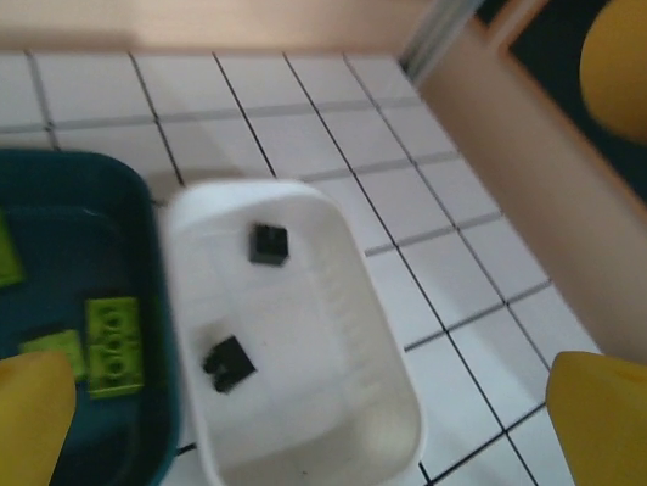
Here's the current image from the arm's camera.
Which do the jaws come closer to, the dark teal tub seen at (158, 387) or the white tub seen at (371, 392)? Answer in JSON.
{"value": "dark teal tub"}
